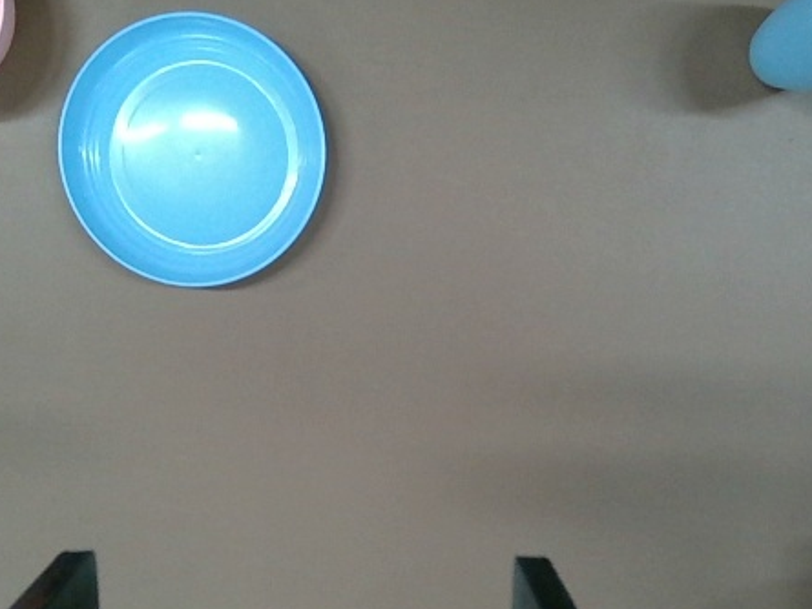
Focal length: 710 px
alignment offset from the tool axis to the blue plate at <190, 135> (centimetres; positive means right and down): (-11.2, -15.2)
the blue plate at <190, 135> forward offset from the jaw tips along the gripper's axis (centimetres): 38.9
